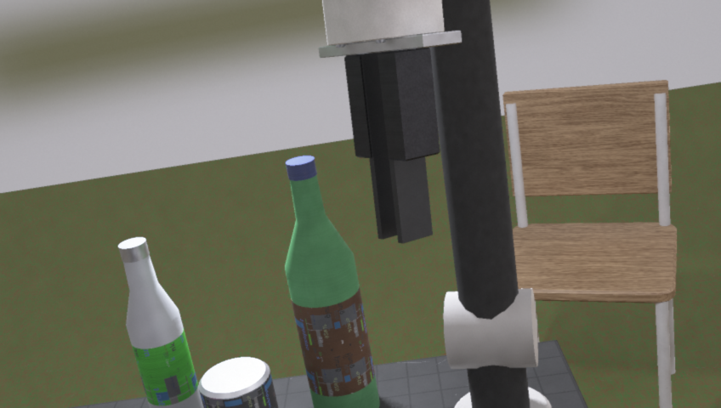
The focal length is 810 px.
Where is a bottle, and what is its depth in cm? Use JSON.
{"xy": [157, 334], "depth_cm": 90.2}
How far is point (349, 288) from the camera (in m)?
0.86
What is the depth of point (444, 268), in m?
3.23
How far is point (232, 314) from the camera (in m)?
3.15
